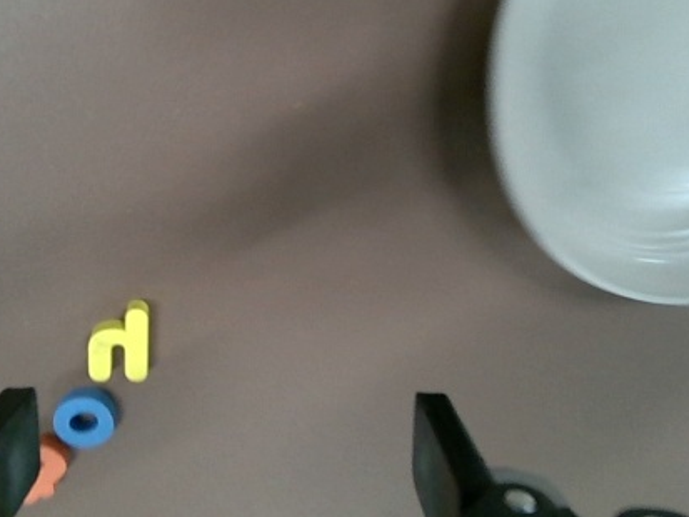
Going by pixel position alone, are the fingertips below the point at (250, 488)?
No.
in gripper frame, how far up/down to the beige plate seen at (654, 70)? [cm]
In the gripper frame, the vertical correction needed to align with the beige plate seen at (654, 70) is 8.9 centimetres up.
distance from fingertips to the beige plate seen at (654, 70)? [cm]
Distance from the claw tips to the beige plate seen at (654, 70) is estimated at 20.3 centimetres.
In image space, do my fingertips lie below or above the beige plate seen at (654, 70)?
The fingertips appear below the beige plate seen at (654, 70) in the picture.
